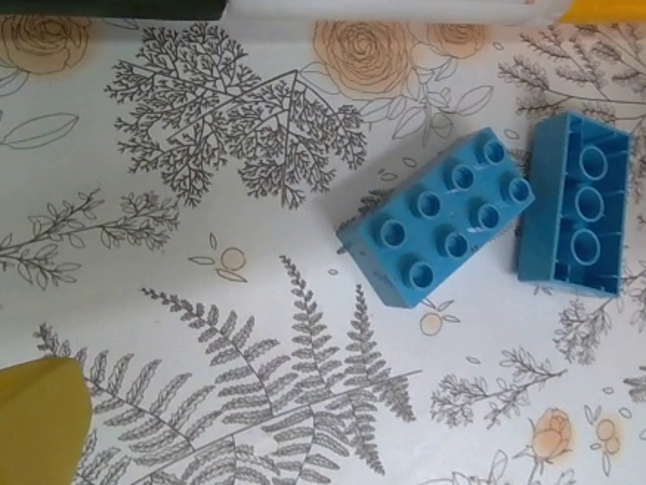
The real-world length of the blue lego located at [459, 204] comes to approximately 65 millimeters.
Edge to edge, the blue lego located at [459, 204] spans 31 millimeters.
distance from the blue lego located at [459, 204] to the translucent blue brick located at [572, 231] is roughly 47 millimeters
